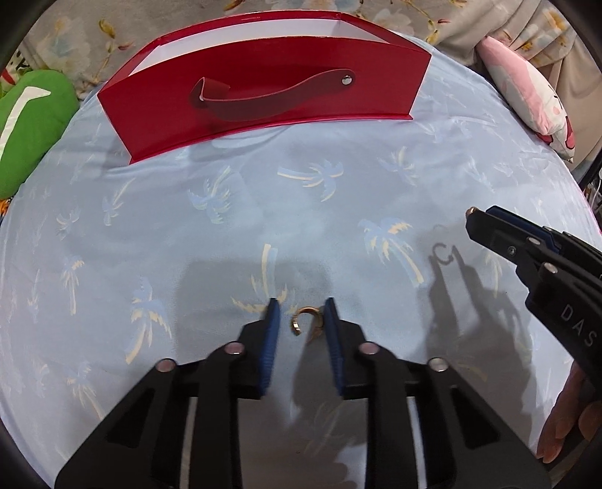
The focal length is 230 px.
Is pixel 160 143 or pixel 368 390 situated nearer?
pixel 368 390

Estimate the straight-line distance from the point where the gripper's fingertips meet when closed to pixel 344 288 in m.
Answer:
0.028

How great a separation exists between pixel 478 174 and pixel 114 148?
429 millimetres

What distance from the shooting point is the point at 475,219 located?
0.107m

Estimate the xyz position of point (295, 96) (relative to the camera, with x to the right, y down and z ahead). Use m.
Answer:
(-0.004, -0.120, 0.161)

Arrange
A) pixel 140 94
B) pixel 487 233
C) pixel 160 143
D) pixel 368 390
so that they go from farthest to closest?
pixel 160 143
pixel 140 94
pixel 487 233
pixel 368 390

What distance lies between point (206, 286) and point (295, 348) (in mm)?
65

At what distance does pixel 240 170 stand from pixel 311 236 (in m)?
0.082

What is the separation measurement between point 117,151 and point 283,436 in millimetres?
319

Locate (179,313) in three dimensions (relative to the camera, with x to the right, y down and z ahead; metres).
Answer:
(-0.074, 0.042, 0.123)

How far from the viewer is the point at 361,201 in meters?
0.165

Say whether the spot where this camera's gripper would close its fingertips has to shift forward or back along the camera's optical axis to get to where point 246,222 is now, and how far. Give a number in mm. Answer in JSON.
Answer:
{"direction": "forward", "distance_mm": 23}

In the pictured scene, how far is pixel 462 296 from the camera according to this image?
13.1 cm

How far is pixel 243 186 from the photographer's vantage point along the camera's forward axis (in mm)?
168

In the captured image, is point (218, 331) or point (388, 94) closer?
point (218, 331)

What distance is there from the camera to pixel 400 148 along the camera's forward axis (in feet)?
0.647

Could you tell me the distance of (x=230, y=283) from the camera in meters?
0.134

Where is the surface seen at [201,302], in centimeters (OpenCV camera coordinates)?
(-6.0, 3.5, 12.7)

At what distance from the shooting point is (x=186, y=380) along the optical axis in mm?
65

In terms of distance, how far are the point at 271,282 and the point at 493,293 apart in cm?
16.8

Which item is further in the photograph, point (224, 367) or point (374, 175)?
point (374, 175)

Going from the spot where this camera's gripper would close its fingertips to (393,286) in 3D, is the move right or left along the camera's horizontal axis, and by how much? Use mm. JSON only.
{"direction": "right", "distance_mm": 58}

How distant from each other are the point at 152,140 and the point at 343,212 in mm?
192

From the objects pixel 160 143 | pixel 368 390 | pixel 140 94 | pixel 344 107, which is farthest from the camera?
pixel 344 107

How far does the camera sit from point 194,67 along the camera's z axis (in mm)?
128

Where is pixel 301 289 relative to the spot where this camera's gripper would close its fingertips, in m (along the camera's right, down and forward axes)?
(0.000, -0.009, 0.003)

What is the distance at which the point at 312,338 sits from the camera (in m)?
0.121
